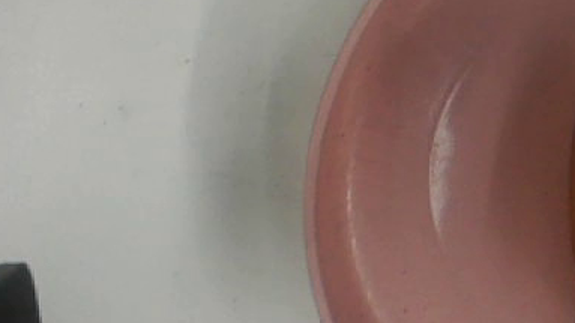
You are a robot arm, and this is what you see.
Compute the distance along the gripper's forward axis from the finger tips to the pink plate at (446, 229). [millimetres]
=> Approximately 110 mm
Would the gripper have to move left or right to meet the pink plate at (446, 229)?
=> Right
